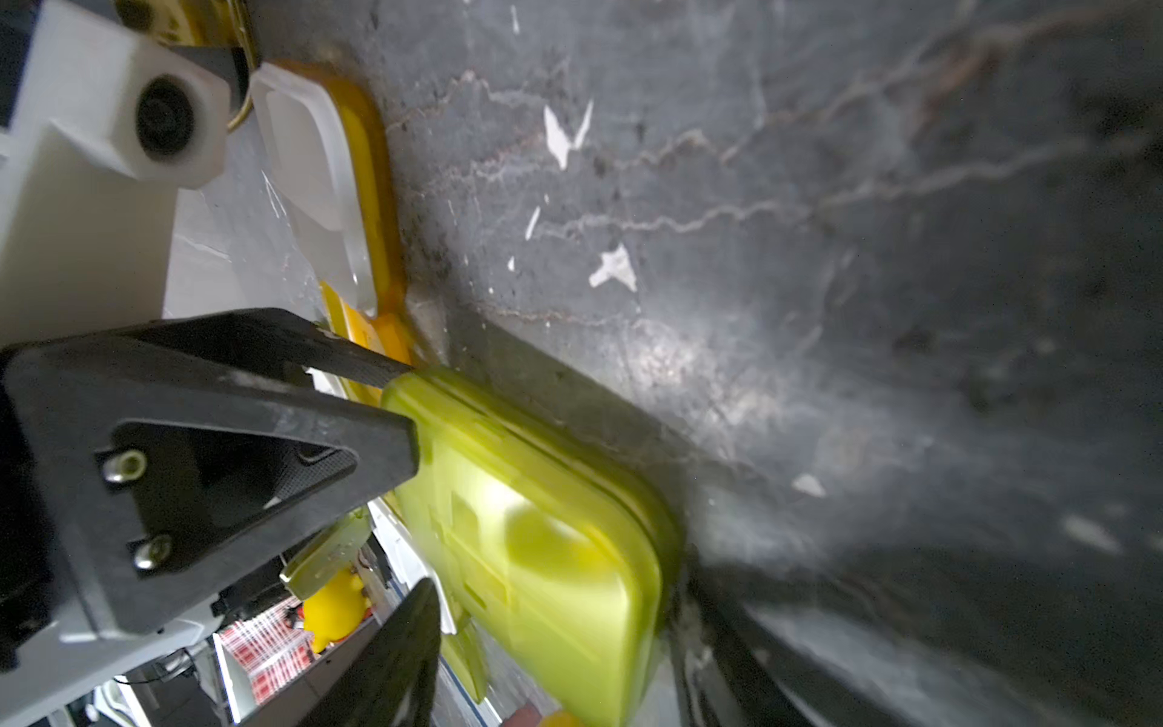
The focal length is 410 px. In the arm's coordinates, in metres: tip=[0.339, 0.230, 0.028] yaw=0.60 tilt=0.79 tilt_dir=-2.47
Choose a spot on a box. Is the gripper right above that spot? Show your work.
Box: pixel (535, 535)
Spot straight below the gripper: (562, 597)
Gap right in the image ≈ -0.009 m
Gap up in the image ≈ 0.013 m
Image right, in the arm's axes = (cos(yaw), sin(yaw)) = (cos(0.60), sin(0.60)) = (0.825, 0.565)
Image up, in the arm's axes = (-sin(yaw), cos(yaw)) = (-0.565, 0.825)
Move = gap right × image right + gap up × image up = -0.009 × (0.825, 0.565) + 0.013 × (-0.565, 0.825) = (-0.015, 0.006) m
Target = tip + move = (0.339, 0.230) + (-0.015, 0.006) = (0.324, 0.236) m
Distance to move = √((-0.015)² + 0.006²) = 0.016 m
Lined up (within 0.02 m)? 0.016 < 0.02, so yes
